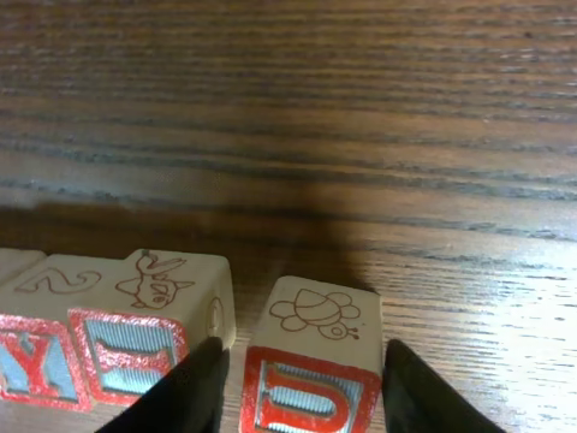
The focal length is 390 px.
Q: What is the distance between the camera and the spot at pixel (304, 276)? No need to be exact.
A: 112 mm
Q: Could you tell me how far apart the spot at pixel (491, 88) and the spot at pixel (495, 102) really are? No need to be exact.
A: 3 mm
Q: Find the distance between the spot at pixel (417, 195) and the camera. No need to be exact.
A: 98 mm
Q: Estimate the real-world distance between the spot at pixel (552, 60) and the spot at pixel (361, 200). No need to be exact.
A: 52 mm
